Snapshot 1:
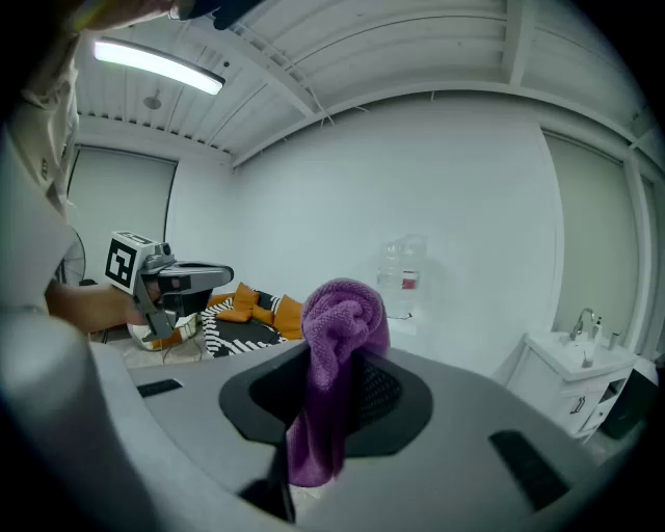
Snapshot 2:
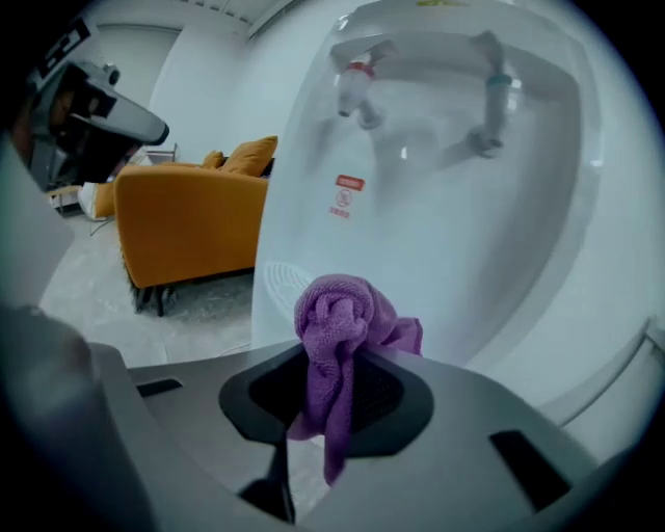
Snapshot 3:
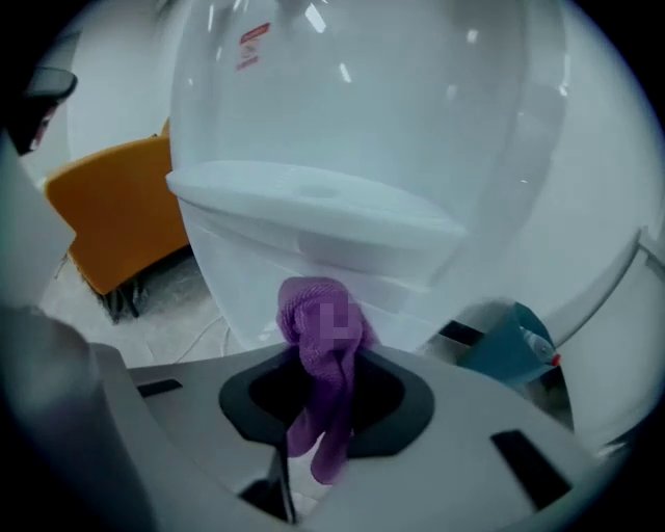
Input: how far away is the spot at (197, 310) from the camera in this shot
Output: 1.5ft
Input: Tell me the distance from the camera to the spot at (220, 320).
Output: 1.5ft
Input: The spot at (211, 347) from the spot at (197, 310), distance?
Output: 0.5ft
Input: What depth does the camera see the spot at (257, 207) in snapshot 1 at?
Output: 6.7ft
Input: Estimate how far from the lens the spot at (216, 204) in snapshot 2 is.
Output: 1.5ft
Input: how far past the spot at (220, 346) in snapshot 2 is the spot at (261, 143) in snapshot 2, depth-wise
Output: 0.3ft
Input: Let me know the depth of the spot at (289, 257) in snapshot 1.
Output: 5.6ft
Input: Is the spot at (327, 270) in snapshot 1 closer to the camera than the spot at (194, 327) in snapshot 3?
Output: no
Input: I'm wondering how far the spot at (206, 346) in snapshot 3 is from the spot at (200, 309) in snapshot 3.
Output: 0.5ft
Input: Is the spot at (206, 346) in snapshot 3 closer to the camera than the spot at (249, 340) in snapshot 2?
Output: yes
